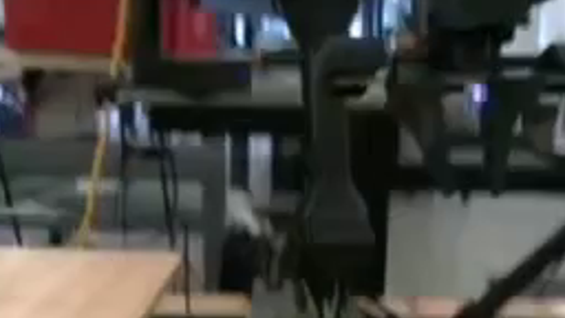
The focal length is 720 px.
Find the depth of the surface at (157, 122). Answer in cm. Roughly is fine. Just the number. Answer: 119
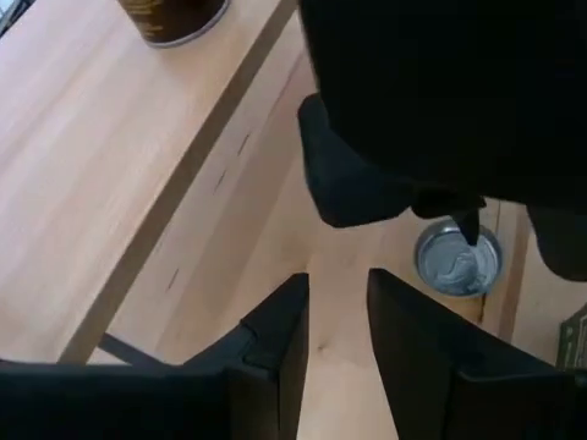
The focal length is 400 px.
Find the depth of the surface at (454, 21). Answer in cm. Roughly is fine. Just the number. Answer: 4
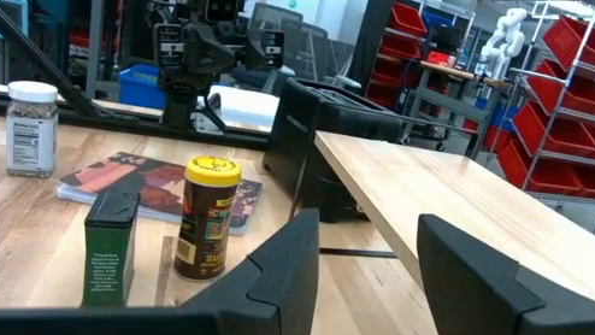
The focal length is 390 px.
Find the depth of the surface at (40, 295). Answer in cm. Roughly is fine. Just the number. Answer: 33
